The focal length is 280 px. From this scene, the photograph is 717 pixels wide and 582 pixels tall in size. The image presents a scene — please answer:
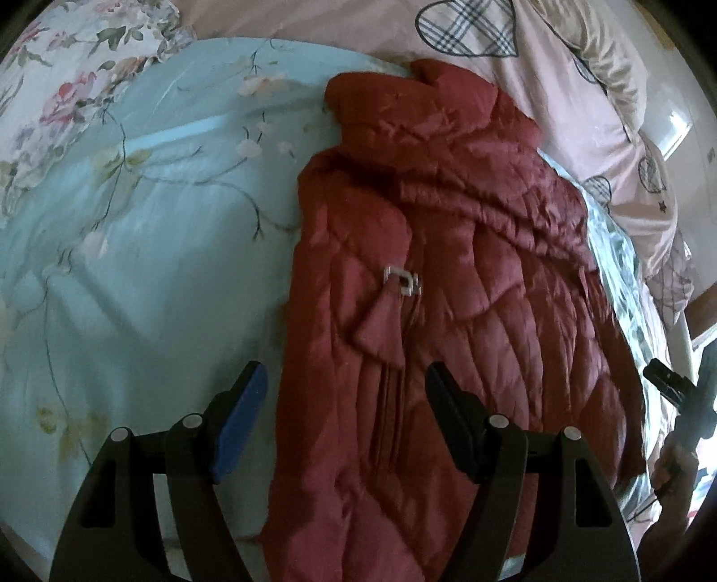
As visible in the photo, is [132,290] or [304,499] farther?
[132,290]

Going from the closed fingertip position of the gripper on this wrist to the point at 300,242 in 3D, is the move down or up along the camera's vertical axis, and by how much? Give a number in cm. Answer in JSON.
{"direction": "up", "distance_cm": 6.7}

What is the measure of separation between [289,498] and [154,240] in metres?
0.190

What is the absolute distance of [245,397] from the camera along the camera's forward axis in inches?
3.41

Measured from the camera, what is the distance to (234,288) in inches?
6.96

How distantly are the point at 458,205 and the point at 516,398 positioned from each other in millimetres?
171

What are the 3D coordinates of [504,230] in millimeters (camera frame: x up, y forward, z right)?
(65, 245, 163)

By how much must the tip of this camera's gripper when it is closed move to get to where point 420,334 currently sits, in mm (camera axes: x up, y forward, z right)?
(8, 44, 49)

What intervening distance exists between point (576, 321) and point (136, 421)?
16.75 inches

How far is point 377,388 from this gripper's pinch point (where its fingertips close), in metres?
0.026

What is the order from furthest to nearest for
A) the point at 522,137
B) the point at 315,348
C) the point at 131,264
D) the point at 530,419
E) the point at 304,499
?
1. the point at 522,137
2. the point at 530,419
3. the point at 131,264
4. the point at 315,348
5. the point at 304,499

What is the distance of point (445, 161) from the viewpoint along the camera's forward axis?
211 millimetres

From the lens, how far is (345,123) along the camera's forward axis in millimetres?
228

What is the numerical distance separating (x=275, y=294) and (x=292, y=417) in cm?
9.4

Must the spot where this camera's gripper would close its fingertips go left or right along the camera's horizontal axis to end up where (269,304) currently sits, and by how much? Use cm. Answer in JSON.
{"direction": "left", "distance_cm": 5.1}

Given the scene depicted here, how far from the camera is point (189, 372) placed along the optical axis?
143 millimetres

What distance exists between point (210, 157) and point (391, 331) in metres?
0.223

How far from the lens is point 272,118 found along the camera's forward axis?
263 mm

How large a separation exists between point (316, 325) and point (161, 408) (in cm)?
10.9

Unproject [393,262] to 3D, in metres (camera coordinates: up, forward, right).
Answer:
(0.022, 0.194, 0.034)

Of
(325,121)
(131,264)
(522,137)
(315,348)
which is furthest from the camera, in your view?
(522,137)

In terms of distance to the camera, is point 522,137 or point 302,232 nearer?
point 302,232

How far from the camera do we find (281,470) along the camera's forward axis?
9.7 cm

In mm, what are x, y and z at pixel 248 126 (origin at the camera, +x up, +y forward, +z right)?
(181, 247, -106)

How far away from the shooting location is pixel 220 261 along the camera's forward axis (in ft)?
0.597

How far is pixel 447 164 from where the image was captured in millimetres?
210

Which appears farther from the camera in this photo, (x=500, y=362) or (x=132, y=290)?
(x=500, y=362)
